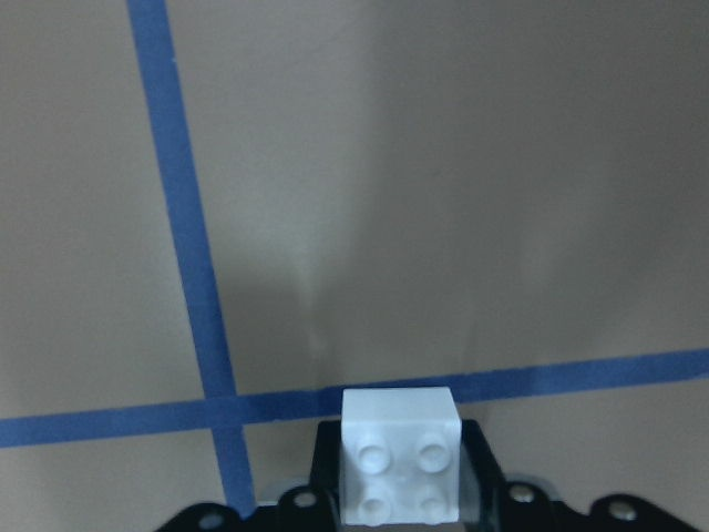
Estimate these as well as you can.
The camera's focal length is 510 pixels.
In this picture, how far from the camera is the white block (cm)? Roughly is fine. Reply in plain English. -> The estimated depth of the white block from the camera is 14 centimetres.
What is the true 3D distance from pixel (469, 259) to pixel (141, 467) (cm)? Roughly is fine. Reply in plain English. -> The 3D distance between pixel (469, 259) and pixel (141, 467) comes to 13 centimetres.
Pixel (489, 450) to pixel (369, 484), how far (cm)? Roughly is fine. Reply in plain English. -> In the real scene, pixel (489, 450) and pixel (369, 484) are separated by 3 centimetres, point to point.
